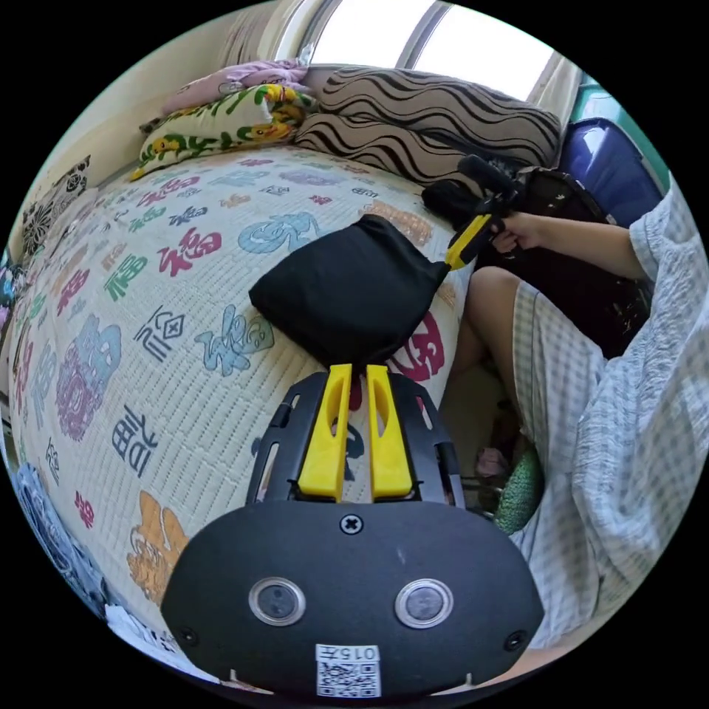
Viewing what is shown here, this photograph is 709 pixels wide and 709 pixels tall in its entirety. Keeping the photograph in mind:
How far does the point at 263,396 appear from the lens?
21.0cm

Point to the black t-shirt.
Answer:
(347, 292)

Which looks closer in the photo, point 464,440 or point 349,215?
point 349,215

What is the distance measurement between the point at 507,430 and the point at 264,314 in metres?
1.08

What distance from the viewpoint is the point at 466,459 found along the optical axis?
78.2 cm

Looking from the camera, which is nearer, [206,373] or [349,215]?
[206,373]

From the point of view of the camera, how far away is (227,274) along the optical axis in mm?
256

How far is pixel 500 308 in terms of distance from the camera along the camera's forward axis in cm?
36.8

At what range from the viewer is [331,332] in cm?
22.1

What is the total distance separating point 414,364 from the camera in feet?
0.89

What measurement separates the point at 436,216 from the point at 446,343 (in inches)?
19.59

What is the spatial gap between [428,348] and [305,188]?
0.51 m

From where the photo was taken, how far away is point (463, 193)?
0.52 m

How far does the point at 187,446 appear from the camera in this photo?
16.5cm

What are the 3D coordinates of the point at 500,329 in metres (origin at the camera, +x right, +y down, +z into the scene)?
(0.301, -0.067, 0.367)

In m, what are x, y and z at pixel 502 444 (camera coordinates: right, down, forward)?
(0.672, 0.383, 0.763)

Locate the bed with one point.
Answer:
[148,310]

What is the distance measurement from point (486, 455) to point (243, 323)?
3.263 feet

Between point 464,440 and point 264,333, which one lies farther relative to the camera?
point 464,440
